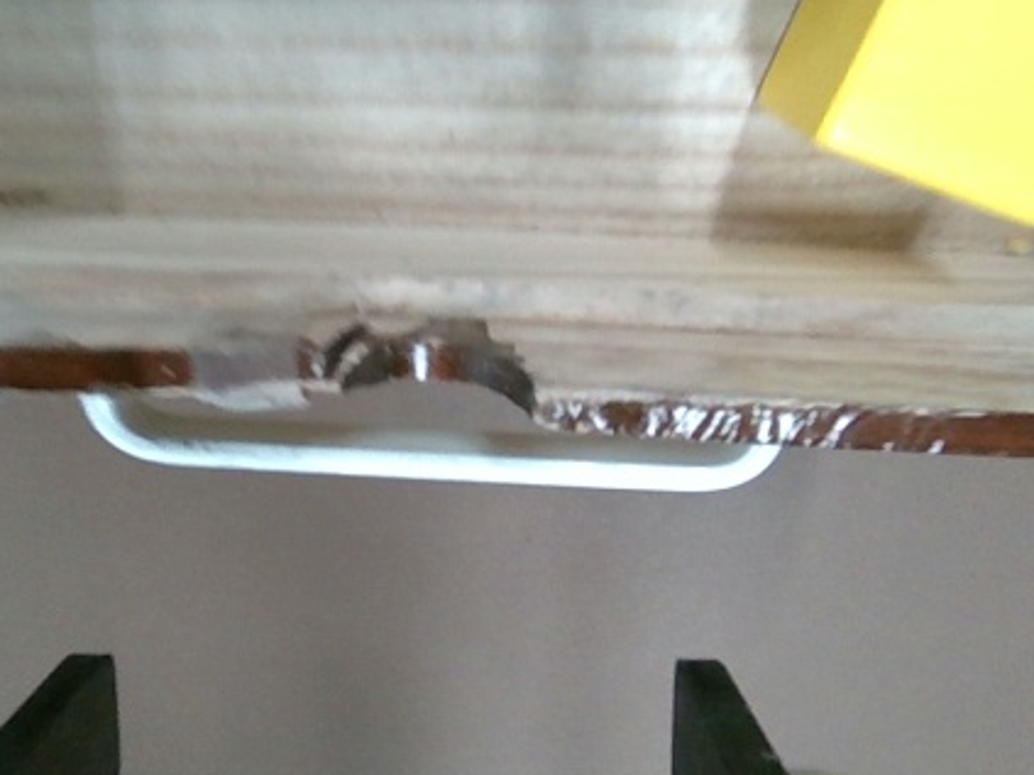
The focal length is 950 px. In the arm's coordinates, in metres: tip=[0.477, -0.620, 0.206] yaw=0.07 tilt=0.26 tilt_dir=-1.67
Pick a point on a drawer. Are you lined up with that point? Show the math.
Drawer: pixel (277, 79)
Spot straight below the gripper: (452, 322)
Gap right in the picture ≈ -0.035 m
Gap up in the picture ≈ 0.100 m
Picture right, in the arm's axes = (cos(yaw), sin(yaw)) = (cos(0.07), sin(0.07)) = (0.998, 0.070)
Picture up, in the arm's axes = (-sin(yaw), cos(yaw)) = (-0.070, 0.998)
Move = gap right * picture right + gap up * picture up = -0.035 * (0.998, 0.070) + 0.100 * (-0.070, 0.998) = (-0.042, 0.097) m
Goal = tip + move = (0.477, -0.620) + (-0.042, 0.097) = (0.435, -0.523) m
Length of the move = sqrt((-0.042)^2 + 0.097^2) = 0.106 m
Lined up (within 0.02 m)? 0.106 >= 0.02, so no
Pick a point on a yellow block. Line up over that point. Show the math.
Yellow block: pixel (976, 30)
Spot straight below the gripper: (452, 322)
Gap right in the picture ≈ 0.103 m
Gap up in the picture ≈ 0.110 m
Picture right, in the arm's axes = (cos(yaw), sin(yaw)) = (cos(0.07), sin(0.07)) = (0.998, 0.070)
Picture up, in the arm's axes = (-sin(yaw), cos(yaw)) = (-0.070, 0.998)
Move = gap right * picture right + gap up * picture up = 0.103 * (0.998, 0.070) + 0.110 * (-0.070, 0.998) = (0.095, 0.117) m
Goal = tip + move = (0.477, -0.620) + (0.095, 0.117) = (0.572, -0.503) m
Length of the move = sqrt(0.095^2 + 0.117^2) = 0.151 m
Lined up to begin with (within 0.02 m)? 0.151 >= 0.02, so no
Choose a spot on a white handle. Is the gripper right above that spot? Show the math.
White handle: pixel (255, 446)
Spot straight below the gripper: (452, 322)
Gap right in the picture ≈ -0.069 m
Gap up in the picture ≈ -0.030 m
Picture right, in the arm's axes = (cos(yaw), sin(yaw)) = (cos(0.07), sin(0.07)) = (0.998, 0.070)
Picture up, in the arm's axes = (-sin(yaw), cos(yaw)) = (-0.070, 0.998)
Move = gap right * picture right + gap up * picture up = -0.069 * (0.998, 0.070) + (-0.030) * (-0.070, 0.998) = (-0.067, -0.035) m
Goal = tip + move = (0.477, -0.620) + (-0.067, -0.035) = (0.410, -0.655) m
Length of the move = sqrt((-0.067)^2 + (-0.035)^2) = 0.076 m
Lined up (within 0.02 m)? 0.076 >= 0.02, so no
